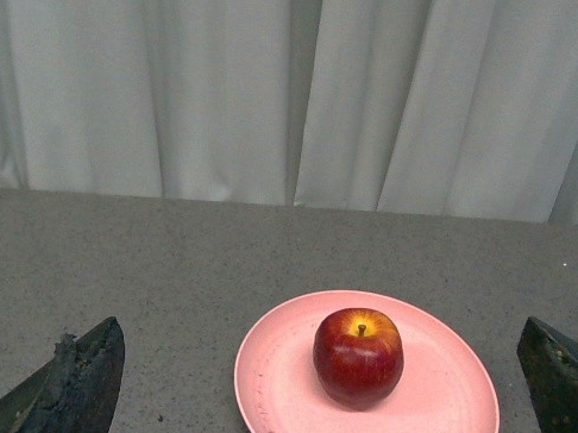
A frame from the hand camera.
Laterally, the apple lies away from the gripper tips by 58 mm right.
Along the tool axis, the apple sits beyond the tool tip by 214 mm.
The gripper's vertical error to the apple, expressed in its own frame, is 192 mm down.
